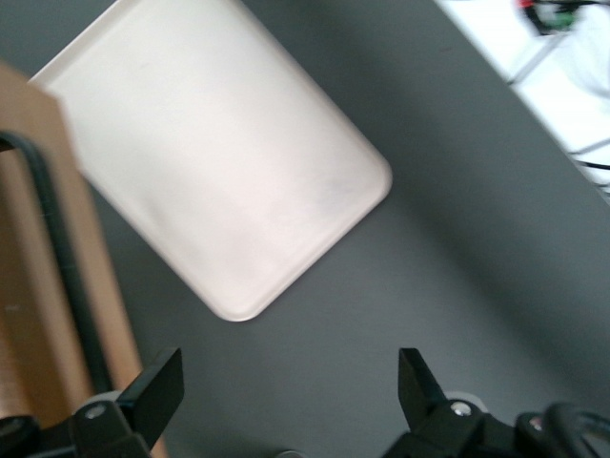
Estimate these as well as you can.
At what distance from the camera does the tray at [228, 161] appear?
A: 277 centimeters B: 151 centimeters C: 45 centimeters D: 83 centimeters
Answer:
C
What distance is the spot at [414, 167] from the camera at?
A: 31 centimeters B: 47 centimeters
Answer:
B
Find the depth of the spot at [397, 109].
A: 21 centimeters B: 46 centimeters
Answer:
B
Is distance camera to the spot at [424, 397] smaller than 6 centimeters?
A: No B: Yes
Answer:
A
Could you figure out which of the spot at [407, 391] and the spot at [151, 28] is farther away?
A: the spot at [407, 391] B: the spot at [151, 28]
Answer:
B
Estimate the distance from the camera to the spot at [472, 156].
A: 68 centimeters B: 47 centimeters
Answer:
B
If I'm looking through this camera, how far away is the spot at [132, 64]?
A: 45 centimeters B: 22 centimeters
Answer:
A
